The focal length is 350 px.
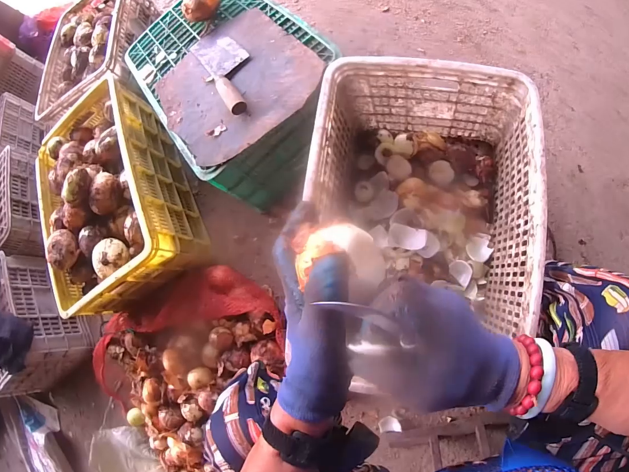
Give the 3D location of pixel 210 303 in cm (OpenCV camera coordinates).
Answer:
(-23.7, 15.1, 76.6)

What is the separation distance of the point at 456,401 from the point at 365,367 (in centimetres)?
7.2

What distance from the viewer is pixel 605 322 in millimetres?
264

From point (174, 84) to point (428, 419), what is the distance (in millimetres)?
918

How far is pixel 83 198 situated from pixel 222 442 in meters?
0.62

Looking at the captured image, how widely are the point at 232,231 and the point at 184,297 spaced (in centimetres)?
23.9

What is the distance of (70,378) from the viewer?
36.00 inches

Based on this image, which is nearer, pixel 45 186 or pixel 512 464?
pixel 512 464

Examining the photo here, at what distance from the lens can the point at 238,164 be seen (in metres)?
0.61

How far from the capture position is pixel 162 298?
76.0 centimetres

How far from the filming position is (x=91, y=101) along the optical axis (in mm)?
783

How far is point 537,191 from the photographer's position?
1.465 feet

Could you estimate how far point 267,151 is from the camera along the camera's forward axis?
0.65 m

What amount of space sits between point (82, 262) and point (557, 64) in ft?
4.33

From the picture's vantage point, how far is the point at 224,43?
0.63 metres

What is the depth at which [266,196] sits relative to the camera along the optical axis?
815 millimetres

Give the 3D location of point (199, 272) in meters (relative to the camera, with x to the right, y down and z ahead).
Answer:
(-0.259, 0.081, 0.761)

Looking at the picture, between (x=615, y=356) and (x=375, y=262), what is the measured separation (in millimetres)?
238

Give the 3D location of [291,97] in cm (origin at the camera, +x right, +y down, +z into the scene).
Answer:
(-4.2, -23.5, 56.8)
